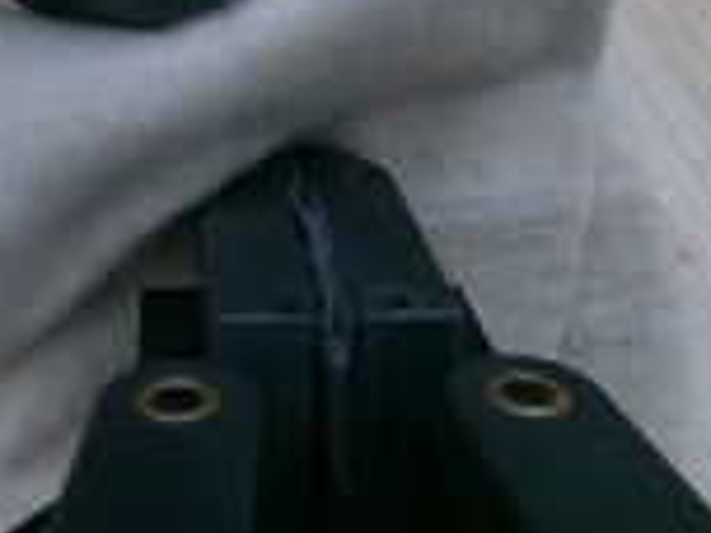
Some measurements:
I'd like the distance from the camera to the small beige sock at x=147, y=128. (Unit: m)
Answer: 0.079 metres, roughly.
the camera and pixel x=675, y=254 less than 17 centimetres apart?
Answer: yes
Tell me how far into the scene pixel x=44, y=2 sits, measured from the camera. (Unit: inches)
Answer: Depth: 3.3 inches.
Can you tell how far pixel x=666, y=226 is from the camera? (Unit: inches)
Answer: I'd say 5.2 inches.
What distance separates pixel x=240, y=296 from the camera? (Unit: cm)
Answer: Roughly 7.0 centimetres from the viewpoint.
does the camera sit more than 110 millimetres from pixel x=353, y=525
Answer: no
